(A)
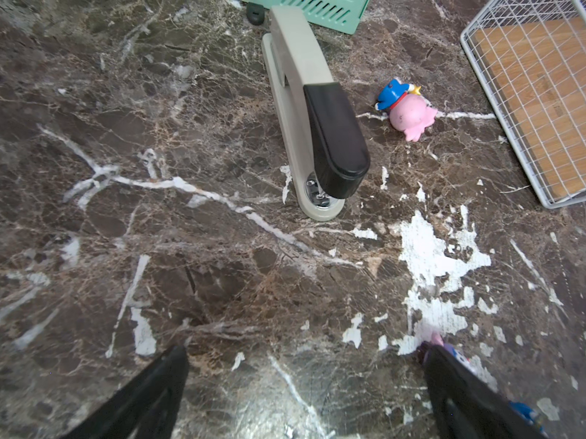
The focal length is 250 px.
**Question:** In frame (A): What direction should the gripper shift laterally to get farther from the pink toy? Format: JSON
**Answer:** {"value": "left"}

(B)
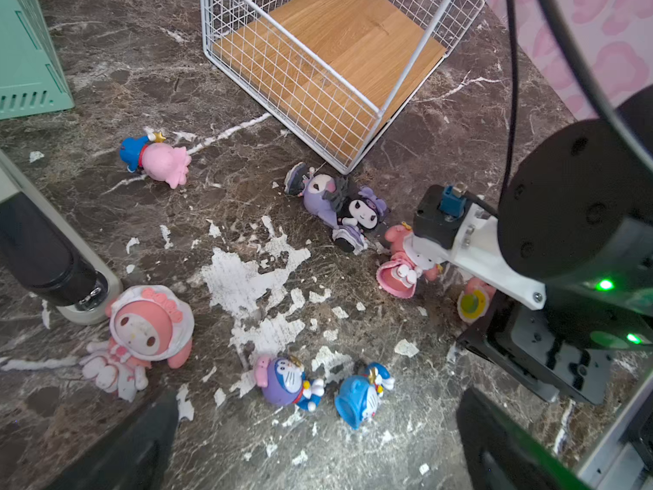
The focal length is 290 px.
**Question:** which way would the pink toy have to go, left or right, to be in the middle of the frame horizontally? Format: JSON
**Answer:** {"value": "right"}

